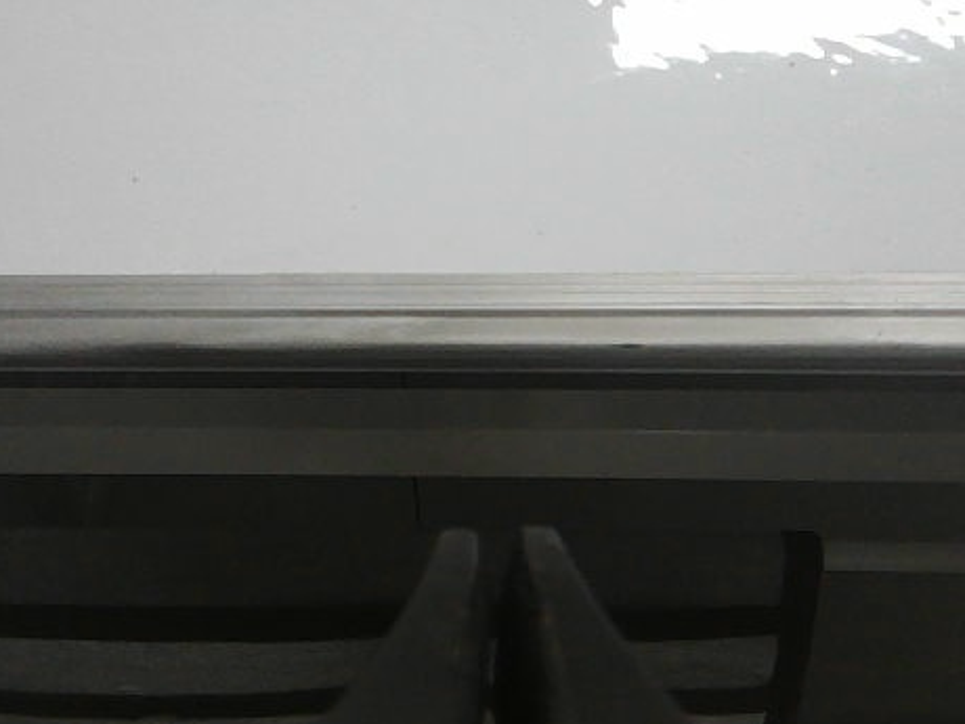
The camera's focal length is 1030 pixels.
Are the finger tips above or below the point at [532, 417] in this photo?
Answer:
below
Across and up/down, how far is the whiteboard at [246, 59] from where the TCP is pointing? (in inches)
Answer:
left 2, then up 2
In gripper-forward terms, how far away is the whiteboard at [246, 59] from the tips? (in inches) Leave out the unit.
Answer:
7
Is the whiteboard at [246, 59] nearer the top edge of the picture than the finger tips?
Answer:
yes
